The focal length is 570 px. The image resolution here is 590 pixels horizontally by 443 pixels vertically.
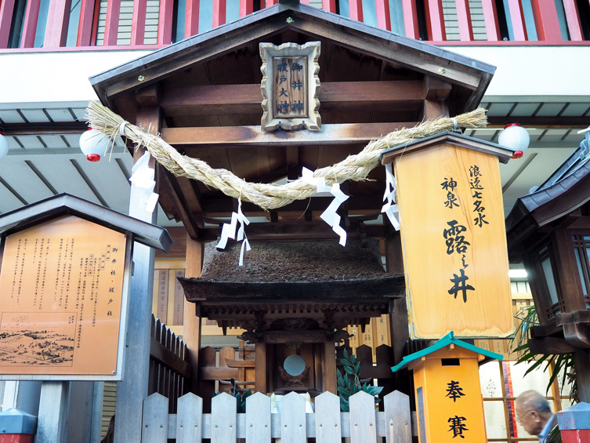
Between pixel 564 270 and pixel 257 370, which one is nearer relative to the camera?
pixel 564 270

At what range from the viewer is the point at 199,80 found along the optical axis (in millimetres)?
5737

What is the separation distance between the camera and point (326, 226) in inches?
291

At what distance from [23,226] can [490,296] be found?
3.81m

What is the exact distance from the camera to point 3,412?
3.95 metres

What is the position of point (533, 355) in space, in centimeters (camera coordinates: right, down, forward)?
(272, 153, 659)

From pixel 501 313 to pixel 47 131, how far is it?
6350 millimetres

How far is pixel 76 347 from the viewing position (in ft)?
13.9

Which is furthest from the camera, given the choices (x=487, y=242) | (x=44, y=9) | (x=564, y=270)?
(x=44, y=9)

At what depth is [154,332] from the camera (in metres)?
5.47

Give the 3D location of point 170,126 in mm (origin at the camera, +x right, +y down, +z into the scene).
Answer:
(-1349, -1025, 6146)

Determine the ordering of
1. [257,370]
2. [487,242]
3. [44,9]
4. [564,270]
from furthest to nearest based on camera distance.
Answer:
[44,9] → [257,370] → [564,270] → [487,242]

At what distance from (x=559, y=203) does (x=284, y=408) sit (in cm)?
332

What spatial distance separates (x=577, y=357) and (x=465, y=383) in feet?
7.22

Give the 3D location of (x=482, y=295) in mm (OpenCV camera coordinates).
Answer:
(1431, 571, 4407)

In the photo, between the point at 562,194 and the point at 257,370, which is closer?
the point at 562,194

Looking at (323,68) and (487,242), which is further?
(323,68)

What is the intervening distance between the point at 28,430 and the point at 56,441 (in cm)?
22

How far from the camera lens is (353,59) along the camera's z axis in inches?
224

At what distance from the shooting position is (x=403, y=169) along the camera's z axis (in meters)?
4.88

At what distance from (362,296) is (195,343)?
242 cm

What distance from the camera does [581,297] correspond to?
17.9ft

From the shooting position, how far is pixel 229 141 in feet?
17.2
